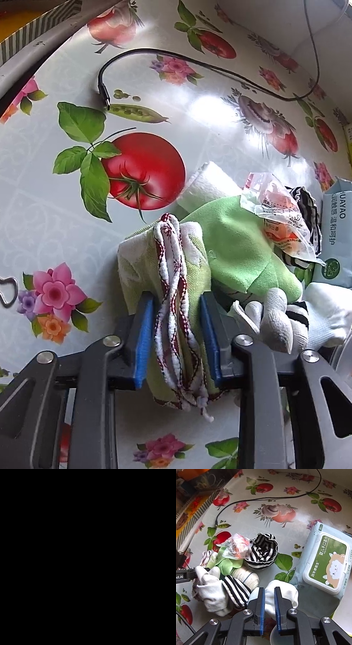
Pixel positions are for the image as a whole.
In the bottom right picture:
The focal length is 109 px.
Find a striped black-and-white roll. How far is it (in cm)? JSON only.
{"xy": [263, 552], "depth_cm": 21.2}
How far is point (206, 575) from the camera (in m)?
0.158
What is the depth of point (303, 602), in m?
0.164
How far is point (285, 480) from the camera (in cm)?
33.6
